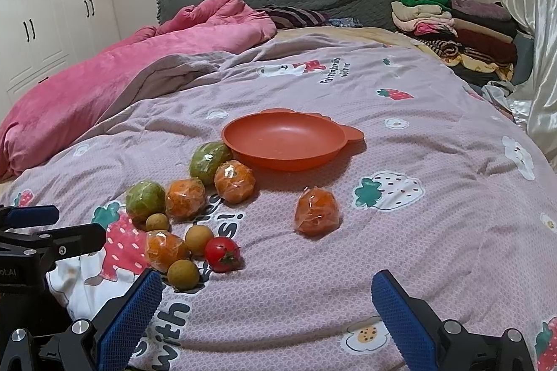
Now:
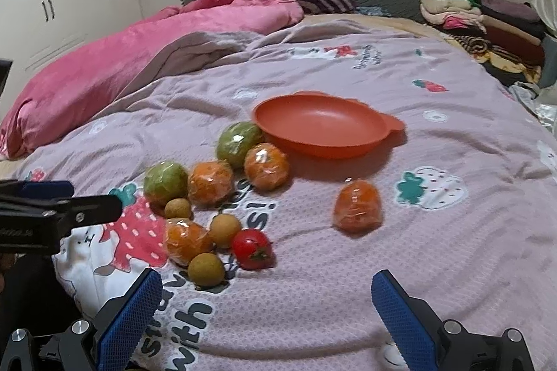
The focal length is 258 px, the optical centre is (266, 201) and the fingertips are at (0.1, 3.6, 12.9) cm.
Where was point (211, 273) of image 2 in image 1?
[187, 277]
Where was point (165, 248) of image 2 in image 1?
[147, 257]
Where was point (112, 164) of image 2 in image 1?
[95, 185]
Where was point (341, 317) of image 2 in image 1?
[303, 309]
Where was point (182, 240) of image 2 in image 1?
[161, 249]
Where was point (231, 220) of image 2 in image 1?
[204, 230]
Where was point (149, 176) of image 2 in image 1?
[130, 195]
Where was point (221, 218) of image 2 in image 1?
[195, 229]
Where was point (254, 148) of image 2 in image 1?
[222, 166]
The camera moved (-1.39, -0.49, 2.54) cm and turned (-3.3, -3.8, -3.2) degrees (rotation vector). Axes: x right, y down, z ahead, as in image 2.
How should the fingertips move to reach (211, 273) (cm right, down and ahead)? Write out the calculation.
Same point in image 1: (187, 277)
Lens distortion: too large to triangulate
Depth by eye: about 16.9 cm
Right of the camera: about -3.8 cm
Down from the camera: about 5.0 cm
From the fingertips = (right, down, depth) - fingertips = (-3.8, 5.0, 16.9) - (0.1, 3.6, 12.9) = (-3.9, 1.4, 4.0) cm
Between the fingers? no
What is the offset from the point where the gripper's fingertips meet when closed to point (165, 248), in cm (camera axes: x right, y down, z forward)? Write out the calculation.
Same point in image 1: (147, 257)
Lens distortion: too large to triangulate
Depth by eye: about 18.2 cm
Right of the camera: about -7.7 cm
Down from the camera: about 3.6 cm
From the fingertips = (right, down, depth) - fingertips = (-7.7, 3.6, 18.2) - (0.1, 3.6, 12.9) = (-7.8, 0.0, 5.3) cm
Between the fingers? no
